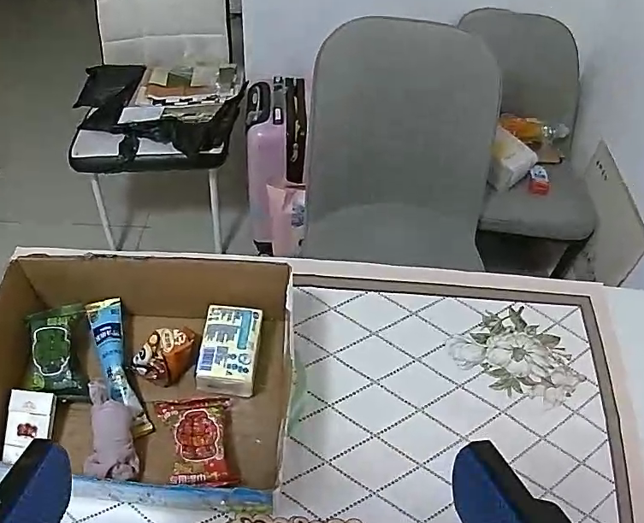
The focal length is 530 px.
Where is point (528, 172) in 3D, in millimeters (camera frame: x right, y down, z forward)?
(537, -234, 1277)

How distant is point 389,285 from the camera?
693 mm

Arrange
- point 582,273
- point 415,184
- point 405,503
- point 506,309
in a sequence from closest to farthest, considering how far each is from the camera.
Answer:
point 405,503 < point 506,309 < point 415,184 < point 582,273

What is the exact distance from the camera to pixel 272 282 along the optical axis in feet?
1.908

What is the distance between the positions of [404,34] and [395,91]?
0.116 meters

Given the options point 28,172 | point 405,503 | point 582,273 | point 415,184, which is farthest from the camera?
point 28,172

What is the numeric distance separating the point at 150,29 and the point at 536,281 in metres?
1.262

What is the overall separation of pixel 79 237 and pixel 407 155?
1.131 meters

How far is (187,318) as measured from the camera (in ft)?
2.061

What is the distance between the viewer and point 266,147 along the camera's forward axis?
126.5 cm

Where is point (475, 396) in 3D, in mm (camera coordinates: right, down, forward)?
(186, 158, 598)

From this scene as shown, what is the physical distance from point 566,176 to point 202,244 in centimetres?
111.0

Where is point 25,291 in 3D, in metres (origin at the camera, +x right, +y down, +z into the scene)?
(-0.358, 0.033, 0.567)

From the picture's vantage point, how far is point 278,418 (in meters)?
0.553

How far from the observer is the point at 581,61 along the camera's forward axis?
1.287m

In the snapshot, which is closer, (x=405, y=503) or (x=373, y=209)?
(x=405, y=503)

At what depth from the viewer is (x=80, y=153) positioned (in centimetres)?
125.8

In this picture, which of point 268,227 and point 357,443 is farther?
point 268,227

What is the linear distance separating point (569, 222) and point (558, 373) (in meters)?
0.724

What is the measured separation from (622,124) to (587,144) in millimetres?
189

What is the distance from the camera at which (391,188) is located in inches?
44.92

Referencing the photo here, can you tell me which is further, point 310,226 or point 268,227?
point 268,227

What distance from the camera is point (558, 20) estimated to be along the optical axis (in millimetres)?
1217
